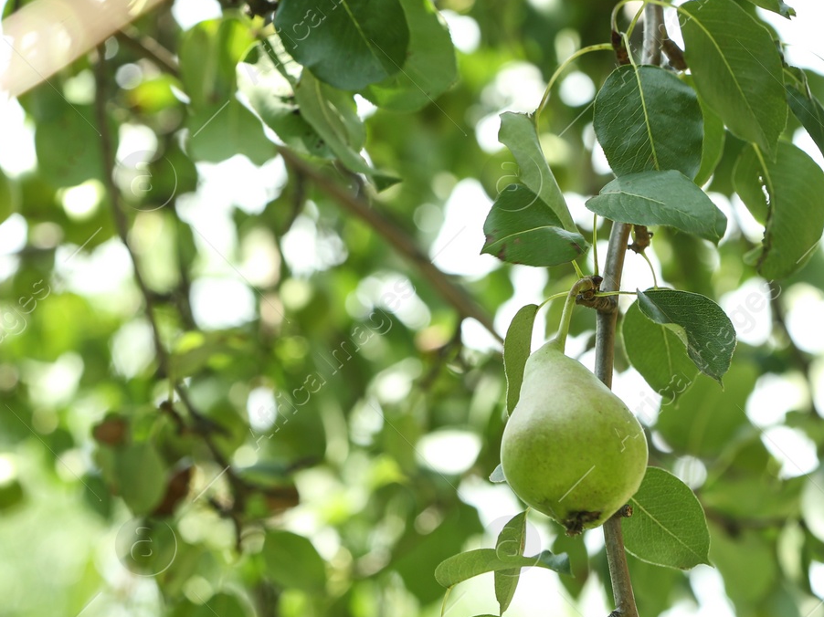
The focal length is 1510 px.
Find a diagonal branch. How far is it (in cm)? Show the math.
Pixel: (392, 237)
Edge pixels: (281, 147), (497, 337)
Span in pixels = sqrt((497 - 281)^2 + (337 - 147)^2) = 288 px
Real span ≈ 21.2 cm
Distance from the camera = focal length * real span / span in pixels = 1510 * 21.2 / 288 = 111.2 cm
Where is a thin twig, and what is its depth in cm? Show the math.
Pixel: (119, 205)
Edge pixels: (99, 51), (163, 375)
Span in pixels = sqrt((163 - 99)^2 + (375 - 51)^2) = 330 px
Real span ≈ 23.2 cm
Distance from the camera = focal length * real span / span in pixels = 1510 * 23.2 / 330 = 106.2 cm
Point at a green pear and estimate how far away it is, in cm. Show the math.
Pixel: (572, 442)
Edge pixels: (541, 347), (596, 522)
Span in pixels = sqrt((596 - 541)^2 + (522 - 347)^2) = 183 px
Real span ≈ 7.5 cm
Distance from the camera = focal length * real span / span in pixels = 1510 * 7.5 / 183 = 61.9 cm
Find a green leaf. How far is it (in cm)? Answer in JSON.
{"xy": [345, 15], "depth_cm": 74.2}
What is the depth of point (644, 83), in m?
0.663
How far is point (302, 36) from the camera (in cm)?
74.2
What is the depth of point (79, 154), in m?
1.067
